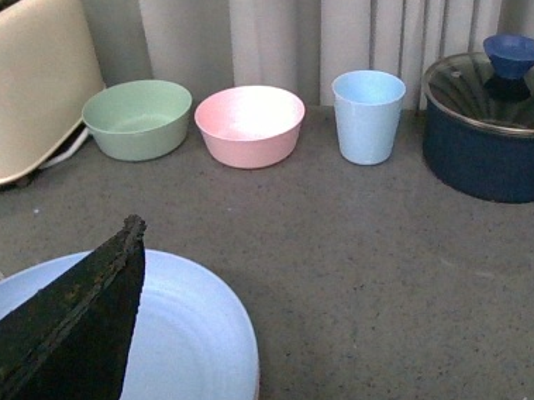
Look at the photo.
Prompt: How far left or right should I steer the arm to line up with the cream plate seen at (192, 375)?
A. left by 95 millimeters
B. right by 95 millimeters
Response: A.

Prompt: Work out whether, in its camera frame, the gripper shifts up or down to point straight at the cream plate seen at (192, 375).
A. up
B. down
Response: B.

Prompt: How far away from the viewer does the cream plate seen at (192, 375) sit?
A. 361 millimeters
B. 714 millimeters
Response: A.

